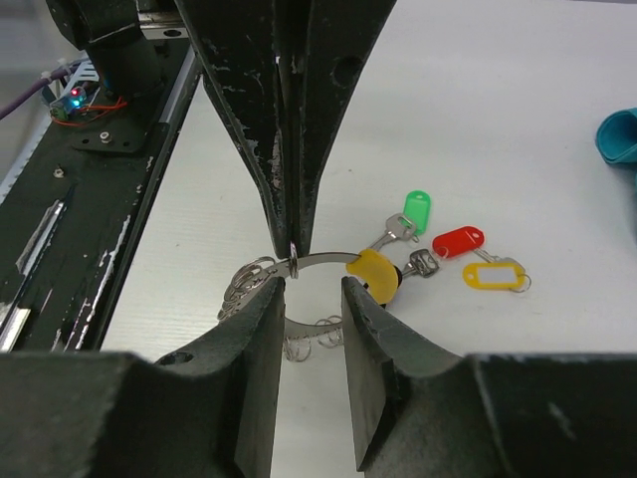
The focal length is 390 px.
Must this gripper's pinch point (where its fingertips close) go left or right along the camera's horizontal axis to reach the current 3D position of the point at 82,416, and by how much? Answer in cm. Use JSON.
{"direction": "left", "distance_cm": 1.7}

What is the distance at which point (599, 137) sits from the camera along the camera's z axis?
0.389 metres

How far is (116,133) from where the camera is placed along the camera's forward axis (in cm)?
37.5

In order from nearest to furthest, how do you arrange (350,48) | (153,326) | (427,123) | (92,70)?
(350,48) < (153,326) < (427,123) < (92,70)

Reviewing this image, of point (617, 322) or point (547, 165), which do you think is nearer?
point (617, 322)

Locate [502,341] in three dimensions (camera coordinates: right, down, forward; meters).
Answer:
(0.136, 0.075, 0.286)

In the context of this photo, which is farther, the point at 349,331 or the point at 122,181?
the point at 122,181

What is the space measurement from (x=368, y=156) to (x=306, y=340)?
189 mm

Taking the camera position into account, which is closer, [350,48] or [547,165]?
[350,48]

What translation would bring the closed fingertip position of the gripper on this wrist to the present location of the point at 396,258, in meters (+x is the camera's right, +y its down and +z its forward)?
(0.066, -0.002, 0.171)

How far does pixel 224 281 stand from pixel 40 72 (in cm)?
34.8

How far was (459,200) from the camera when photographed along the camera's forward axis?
0.353 m

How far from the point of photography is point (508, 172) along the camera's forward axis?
14.63 inches

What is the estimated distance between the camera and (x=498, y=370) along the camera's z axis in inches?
1.34

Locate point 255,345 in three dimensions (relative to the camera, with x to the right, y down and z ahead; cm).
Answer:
(-1.4, 2.3, 8.4)

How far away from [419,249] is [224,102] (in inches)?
9.88

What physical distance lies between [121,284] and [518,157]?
0.380m

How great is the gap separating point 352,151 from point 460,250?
0.140m

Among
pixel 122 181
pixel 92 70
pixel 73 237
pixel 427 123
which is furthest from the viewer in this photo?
pixel 92 70

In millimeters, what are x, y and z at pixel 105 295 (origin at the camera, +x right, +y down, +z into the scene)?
(-165, 43, 299)

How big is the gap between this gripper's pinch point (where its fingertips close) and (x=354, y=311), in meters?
0.043

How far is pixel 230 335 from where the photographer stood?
3.51 inches

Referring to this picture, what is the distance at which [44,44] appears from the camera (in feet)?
1.512

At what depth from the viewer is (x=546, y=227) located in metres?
0.340

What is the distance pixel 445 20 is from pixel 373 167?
281 mm

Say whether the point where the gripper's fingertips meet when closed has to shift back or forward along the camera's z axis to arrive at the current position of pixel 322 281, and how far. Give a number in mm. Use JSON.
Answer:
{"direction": "forward", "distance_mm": 160}

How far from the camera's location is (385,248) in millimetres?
325
